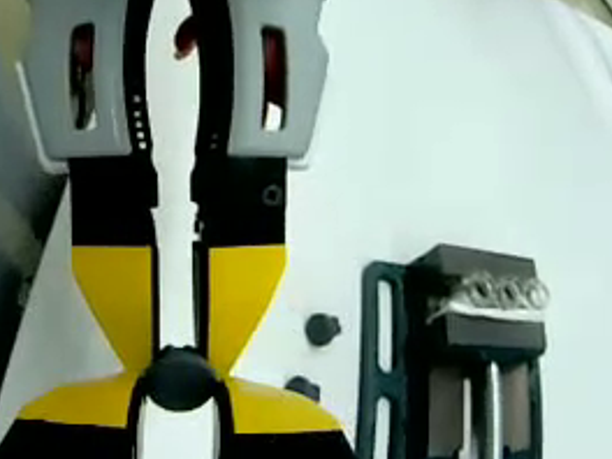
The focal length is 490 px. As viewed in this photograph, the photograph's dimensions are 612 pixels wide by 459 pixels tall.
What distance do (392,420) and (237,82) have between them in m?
0.212

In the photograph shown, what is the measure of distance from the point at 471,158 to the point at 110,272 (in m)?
0.334

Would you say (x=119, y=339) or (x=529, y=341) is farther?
(x=529, y=341)

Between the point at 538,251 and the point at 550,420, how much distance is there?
13.1 cm

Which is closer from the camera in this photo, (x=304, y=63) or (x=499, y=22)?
(x=304, y=63)

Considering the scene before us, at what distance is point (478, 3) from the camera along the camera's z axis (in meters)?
0.543

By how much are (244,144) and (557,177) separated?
0.395m

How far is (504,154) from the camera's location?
1.328ft

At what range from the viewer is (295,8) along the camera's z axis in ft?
0.374

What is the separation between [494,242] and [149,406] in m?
0.260

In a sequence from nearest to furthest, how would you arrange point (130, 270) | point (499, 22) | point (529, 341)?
point (130, 270) → point (529, 341) → point (499, 22)

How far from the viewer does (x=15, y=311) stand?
0.248 metres

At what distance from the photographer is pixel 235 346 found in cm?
12.9

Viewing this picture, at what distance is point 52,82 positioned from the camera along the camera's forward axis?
0.101 m

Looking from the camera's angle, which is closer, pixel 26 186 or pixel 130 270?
pixel 130 270

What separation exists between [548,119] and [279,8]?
0.439 meters

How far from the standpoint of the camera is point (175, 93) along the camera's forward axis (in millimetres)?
317

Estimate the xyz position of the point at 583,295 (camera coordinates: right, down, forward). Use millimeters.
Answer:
(232, 63, 359)

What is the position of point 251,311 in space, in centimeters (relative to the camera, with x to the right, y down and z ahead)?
(-1.4, 2.2, 12.8)

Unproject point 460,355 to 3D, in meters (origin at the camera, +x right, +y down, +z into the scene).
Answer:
(0.086, 0.070, 0.254)

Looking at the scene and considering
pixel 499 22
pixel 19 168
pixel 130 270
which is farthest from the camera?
pixel 499 22

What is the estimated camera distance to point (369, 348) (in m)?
0.271

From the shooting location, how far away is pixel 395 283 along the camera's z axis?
298 mm
